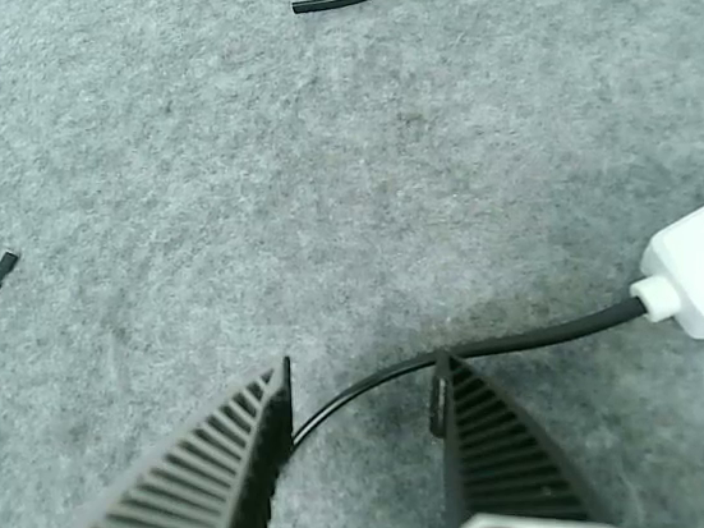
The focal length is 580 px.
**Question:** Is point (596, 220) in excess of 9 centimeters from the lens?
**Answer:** yes

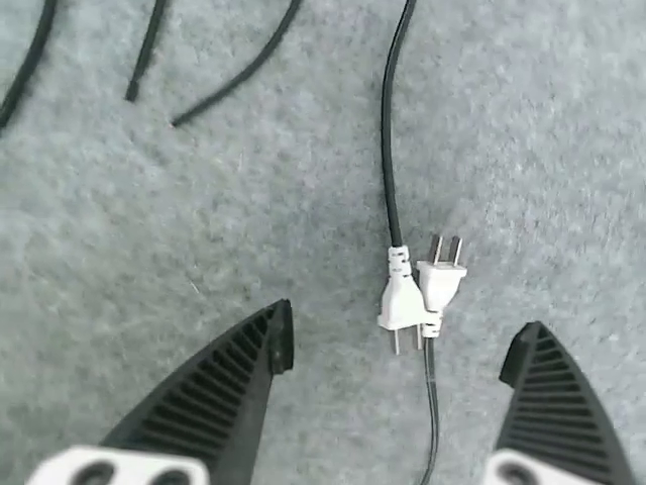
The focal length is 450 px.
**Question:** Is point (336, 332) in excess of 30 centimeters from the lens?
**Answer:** no

